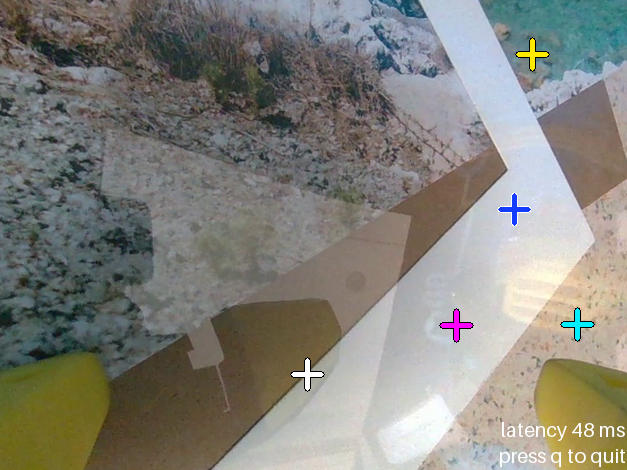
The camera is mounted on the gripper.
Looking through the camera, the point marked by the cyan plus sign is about 172 millimeters away.
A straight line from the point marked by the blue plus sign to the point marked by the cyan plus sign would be 57 millimeters long.
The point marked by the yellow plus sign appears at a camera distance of 161 millimeters.
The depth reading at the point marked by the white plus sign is 117 millimeters.
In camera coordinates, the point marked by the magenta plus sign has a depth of 141 millimeters.
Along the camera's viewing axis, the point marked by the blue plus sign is 154 millimeters out.
